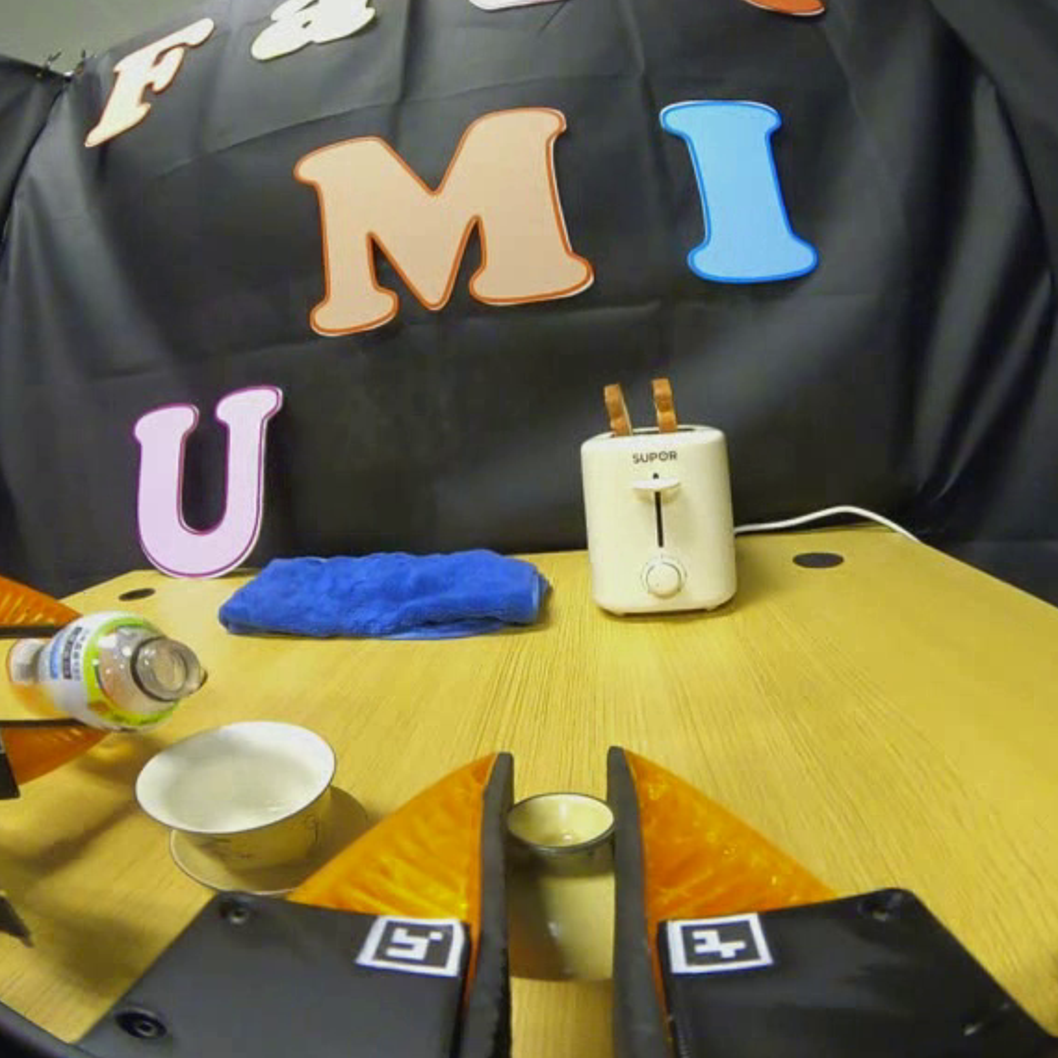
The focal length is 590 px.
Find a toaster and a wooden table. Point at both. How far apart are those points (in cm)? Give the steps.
Toaster: pixel (659, 520), depth ≈ 49.8 cm
Wooden table: pixel (949, 711), depth ≈ 27.0 cm
Gap in the image plane ≈ 18.4 cm
Depth gap = 49.8 - 27.0 = 22.8 cm
Distance = sqrt(gap in the image plane^2 + depth gap^2) = sqrt(18.4^2 + 22.8^2) = 29.3 cm
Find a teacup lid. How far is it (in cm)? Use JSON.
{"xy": [559, 826], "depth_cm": 11.1}
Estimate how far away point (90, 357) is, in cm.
80.4
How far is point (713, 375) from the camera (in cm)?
73.5
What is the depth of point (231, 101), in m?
0.682
